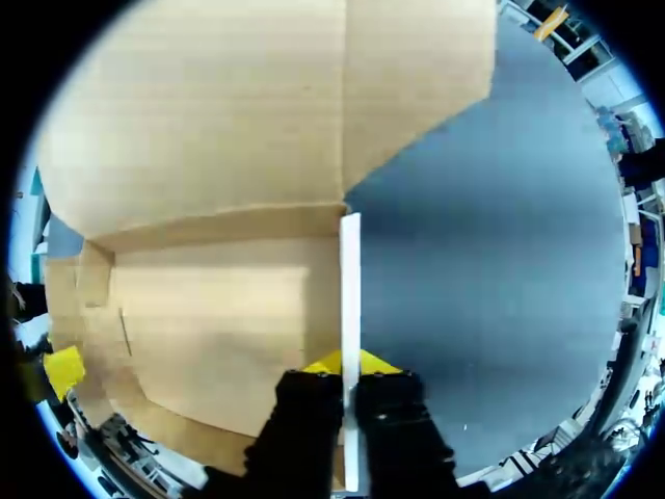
| camera depth of the spot at x=347, y=311 | 0.068 meters |
| estimated 3D distance, the spot at x=347, y=311 to the spot at x=351, y=244 | 0.021 meters |
| direct distance the spot at x=442, y=137–the spot at x=388, y=213 | 0.063 meters |
| the spot at x=225, y=323 ↔ the spot at x=407, y=397 distance | 0.102 meters |
